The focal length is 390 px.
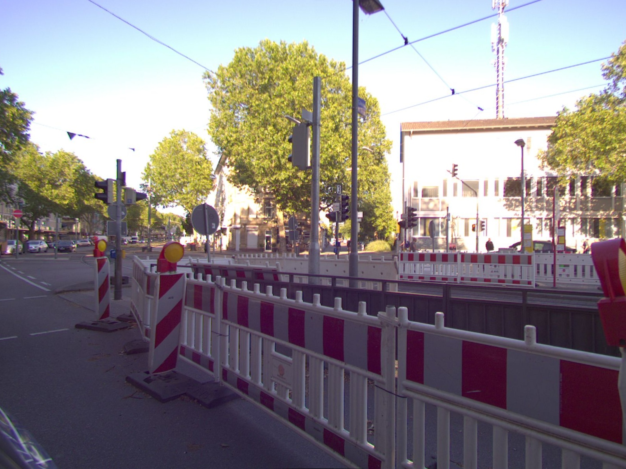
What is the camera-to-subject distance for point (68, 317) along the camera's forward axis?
763cm

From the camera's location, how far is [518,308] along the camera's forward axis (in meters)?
8.77

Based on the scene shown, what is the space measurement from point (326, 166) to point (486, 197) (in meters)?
15.5

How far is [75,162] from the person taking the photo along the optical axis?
7198 centimetres

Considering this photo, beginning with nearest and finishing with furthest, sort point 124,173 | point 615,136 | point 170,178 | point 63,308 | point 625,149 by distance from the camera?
point 63,308 → point 124,173 → point 615,136 → point 625,149 → point 170,178

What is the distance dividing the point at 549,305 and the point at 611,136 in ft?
70.5

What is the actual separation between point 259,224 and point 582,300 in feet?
153

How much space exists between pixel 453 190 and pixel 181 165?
3991 cm

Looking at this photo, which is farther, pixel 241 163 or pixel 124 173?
pixel 241 163

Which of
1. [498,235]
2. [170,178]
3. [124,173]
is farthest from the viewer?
[170,178]

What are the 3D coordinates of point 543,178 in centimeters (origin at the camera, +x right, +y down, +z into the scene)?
(2135, -508, 3569)

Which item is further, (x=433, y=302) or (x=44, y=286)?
(x=44, y=286)

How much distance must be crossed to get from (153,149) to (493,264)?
66.1m

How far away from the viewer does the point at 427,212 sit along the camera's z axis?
37.8 meters

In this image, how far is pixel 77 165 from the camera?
74947mm

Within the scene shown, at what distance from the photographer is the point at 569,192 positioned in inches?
1389

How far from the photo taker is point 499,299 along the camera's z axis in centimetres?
1052

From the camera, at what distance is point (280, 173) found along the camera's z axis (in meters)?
35.8

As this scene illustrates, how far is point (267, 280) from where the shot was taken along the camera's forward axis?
219 inches

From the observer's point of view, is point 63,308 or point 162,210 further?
point 162,210

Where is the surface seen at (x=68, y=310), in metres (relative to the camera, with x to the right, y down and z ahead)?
(-5.15, 1.56, 8.35)

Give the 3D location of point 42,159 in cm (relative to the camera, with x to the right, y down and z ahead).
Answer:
(-4444, -1202, 6513)

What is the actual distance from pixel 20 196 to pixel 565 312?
3149 inches
